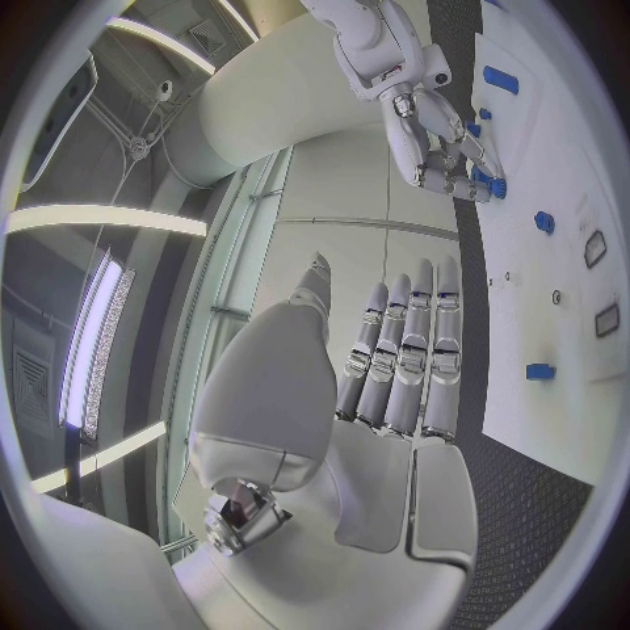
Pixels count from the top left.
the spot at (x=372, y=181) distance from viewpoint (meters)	1.3
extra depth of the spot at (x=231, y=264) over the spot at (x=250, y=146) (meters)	0.4
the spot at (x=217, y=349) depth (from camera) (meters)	1.7
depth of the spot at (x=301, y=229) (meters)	1.4
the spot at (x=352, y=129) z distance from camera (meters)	1.4
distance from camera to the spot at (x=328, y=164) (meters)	1.5
